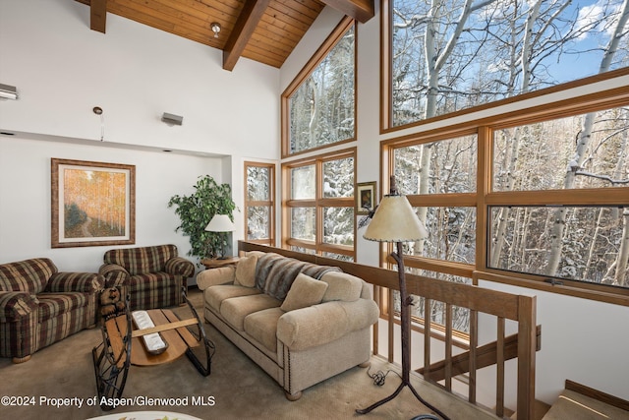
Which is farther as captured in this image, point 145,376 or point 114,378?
point 145,376

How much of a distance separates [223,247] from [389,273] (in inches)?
118

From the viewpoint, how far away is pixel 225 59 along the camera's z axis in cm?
493

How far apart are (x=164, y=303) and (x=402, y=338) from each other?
344 centimetres

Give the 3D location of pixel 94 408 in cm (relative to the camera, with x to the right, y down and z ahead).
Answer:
(-155, 140, 214)

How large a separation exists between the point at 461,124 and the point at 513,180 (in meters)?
0.71

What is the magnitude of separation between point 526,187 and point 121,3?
527cm

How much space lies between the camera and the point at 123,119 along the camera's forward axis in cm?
416

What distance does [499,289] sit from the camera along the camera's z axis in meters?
2.71

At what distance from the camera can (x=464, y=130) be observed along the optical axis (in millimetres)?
2990

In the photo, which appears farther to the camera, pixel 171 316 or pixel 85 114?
pixel 85 114

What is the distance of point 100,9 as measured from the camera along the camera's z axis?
3670 millimetres

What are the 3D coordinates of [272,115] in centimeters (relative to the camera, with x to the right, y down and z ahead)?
(-77, -174, 559)

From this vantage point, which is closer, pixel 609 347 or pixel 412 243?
pixel 609 347

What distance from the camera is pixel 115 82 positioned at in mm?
4121

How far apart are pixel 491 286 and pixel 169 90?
15.9 feet

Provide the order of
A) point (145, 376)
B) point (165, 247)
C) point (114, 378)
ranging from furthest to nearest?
point (165, 247), point (145, 376), point (114, 378)

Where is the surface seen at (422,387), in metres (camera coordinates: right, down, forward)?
(0.84, 1.38, 2.37)

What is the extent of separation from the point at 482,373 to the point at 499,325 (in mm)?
1253

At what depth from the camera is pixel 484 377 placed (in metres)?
2.89

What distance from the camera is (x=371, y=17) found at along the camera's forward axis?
379cm

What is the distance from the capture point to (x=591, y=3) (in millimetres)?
2301

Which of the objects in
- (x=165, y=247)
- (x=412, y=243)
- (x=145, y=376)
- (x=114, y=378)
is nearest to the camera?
(x=114, y=378)
